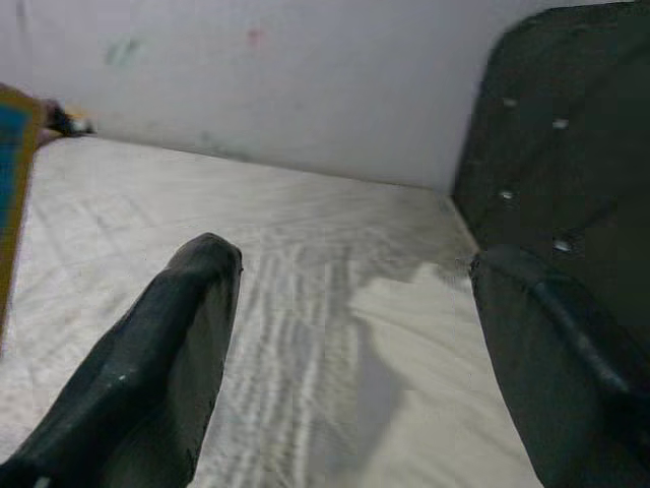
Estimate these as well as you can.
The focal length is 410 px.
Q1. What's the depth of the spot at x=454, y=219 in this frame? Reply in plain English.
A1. Around 118.3 cm.

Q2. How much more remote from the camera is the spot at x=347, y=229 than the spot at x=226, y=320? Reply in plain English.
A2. Roughly 95.8 cm.

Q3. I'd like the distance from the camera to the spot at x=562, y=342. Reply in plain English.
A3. 6.5 cm or so.

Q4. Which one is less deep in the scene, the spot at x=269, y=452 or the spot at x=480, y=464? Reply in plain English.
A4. The spot at x=480, y=464 is closer.

